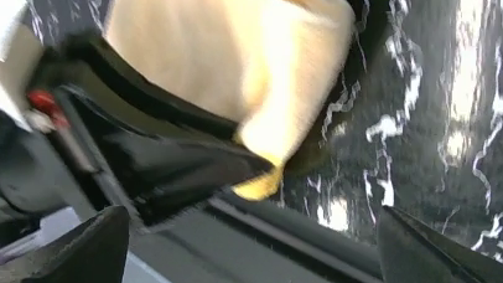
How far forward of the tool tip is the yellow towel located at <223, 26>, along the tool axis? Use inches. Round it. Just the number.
7

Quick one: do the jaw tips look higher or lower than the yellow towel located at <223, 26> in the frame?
lower

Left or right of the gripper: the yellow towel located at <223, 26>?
left

